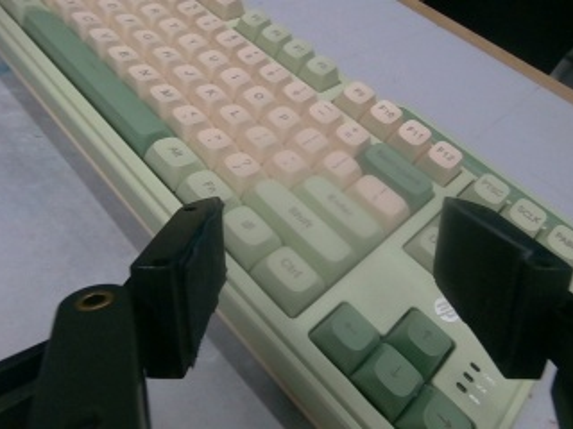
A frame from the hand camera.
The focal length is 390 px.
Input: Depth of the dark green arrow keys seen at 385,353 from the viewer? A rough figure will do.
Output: about 5 inches
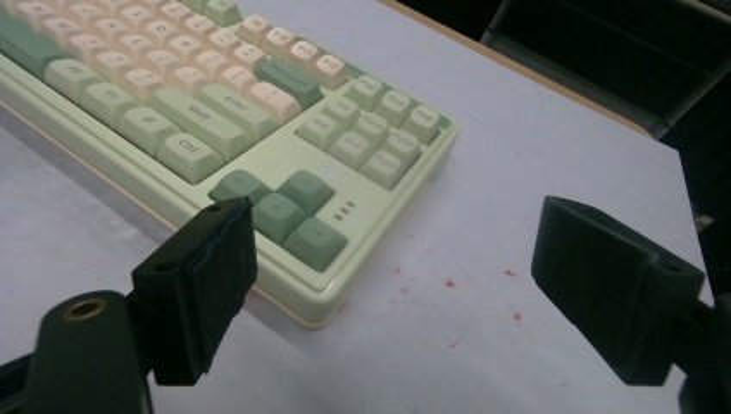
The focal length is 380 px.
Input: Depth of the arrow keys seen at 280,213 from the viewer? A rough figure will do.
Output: about 6 inches
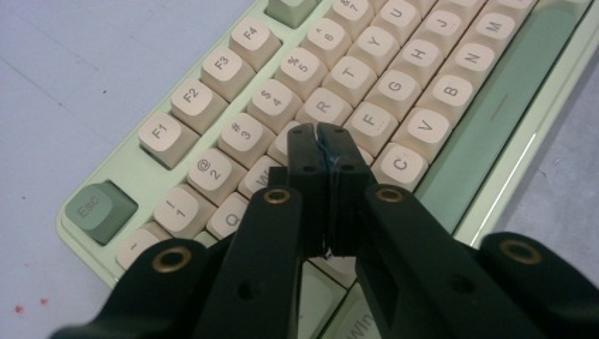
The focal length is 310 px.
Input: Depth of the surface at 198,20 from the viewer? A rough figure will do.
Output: about 8 inches
